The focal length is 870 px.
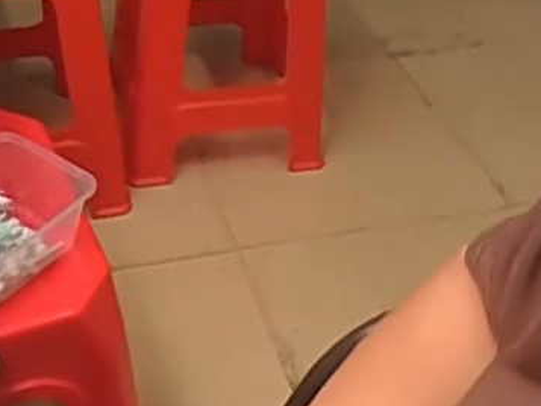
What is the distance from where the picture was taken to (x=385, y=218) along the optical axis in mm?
1491

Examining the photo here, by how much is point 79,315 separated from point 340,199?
2.819 feet

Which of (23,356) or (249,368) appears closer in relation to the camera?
(23,356)

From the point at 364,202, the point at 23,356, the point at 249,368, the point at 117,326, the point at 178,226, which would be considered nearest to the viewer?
the point at 23,356

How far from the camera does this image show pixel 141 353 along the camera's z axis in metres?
1.181

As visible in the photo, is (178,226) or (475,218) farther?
(475,218)

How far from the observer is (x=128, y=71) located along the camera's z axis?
139.6cm

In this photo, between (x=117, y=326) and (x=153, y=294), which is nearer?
(x=117, y=326)

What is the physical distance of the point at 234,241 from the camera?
4.451 ft

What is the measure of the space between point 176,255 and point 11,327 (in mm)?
673

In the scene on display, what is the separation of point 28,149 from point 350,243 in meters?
0.792

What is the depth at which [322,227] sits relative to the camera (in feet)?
4.682

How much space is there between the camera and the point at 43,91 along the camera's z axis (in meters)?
1.585

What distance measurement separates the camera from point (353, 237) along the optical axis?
4.709 ft

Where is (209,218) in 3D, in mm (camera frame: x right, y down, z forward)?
(-95, 25, 1375)

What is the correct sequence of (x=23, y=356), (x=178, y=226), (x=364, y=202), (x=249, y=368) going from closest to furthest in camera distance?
(x=23, y=356), (x=249, y=368), (x=178, y=226), (x=364, y=202)

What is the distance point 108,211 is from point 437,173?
22.91 inches

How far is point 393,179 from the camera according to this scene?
1.555 metres

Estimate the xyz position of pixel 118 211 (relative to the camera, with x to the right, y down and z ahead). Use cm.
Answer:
(-24.9, 1.4, 142.7)

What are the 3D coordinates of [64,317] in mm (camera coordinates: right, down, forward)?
(-157, 87, 663)

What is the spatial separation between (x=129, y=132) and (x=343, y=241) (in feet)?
1.266

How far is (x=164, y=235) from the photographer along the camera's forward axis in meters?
1.329

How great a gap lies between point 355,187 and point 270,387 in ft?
1.438
